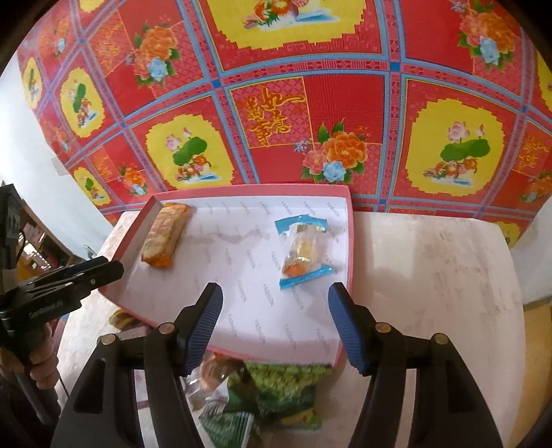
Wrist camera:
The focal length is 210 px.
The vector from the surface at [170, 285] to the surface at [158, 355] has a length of 178 mm.
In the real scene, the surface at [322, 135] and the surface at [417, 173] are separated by 103 mm, point to point.
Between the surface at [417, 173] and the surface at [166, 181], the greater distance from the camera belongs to the surface at [166, 181].
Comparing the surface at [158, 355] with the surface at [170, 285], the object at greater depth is the surface at [170, 285].
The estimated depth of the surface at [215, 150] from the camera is 212 mm.
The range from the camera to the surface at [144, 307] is 202 mm.
